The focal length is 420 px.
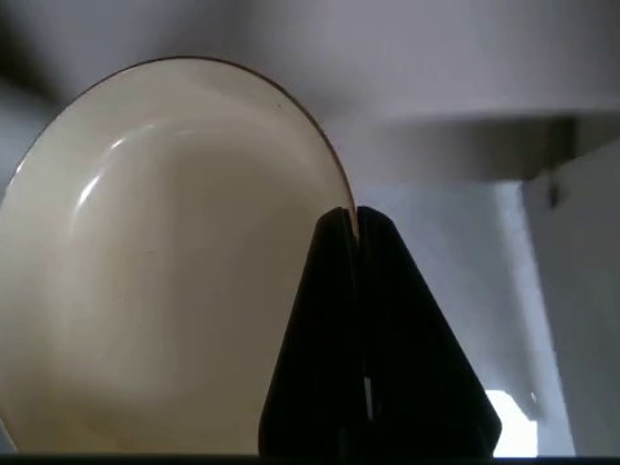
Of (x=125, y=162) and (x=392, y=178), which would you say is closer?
(x=125, y=162)

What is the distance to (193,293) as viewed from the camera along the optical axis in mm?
163

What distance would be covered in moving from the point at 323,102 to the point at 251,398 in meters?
0.209

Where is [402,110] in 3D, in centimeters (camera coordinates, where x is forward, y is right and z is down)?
(27.9, 6.2, -8.2)

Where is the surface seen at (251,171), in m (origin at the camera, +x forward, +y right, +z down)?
(0.157, -0.022, -0.023)

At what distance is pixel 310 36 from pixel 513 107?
5.75 inches

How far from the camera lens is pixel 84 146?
0.542ft

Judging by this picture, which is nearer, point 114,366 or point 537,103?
point 114,366

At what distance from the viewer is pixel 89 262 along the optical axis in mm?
167

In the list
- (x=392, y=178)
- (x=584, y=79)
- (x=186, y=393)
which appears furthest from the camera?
(x=392, y=178)

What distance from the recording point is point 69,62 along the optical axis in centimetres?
33.6

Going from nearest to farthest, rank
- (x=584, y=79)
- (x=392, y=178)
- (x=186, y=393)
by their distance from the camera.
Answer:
1. (x=186, y=393)
2. (x=584, y=79)
3. (x=392, y=178)

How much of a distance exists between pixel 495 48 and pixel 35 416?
30.8 cm

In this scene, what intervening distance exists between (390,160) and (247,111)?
0.421m

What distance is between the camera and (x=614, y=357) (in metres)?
0.325

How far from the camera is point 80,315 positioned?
0.163 metres

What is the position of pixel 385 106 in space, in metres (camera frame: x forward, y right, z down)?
(0.282, 0.051, -0.085)

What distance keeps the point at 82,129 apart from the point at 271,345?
109mm

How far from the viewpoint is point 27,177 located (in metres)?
0.159

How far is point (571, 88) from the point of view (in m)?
0.255

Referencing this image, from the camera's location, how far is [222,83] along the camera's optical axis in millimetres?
147

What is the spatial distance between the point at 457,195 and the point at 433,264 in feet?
0.376

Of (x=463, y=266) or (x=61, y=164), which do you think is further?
(x=463, y=266)
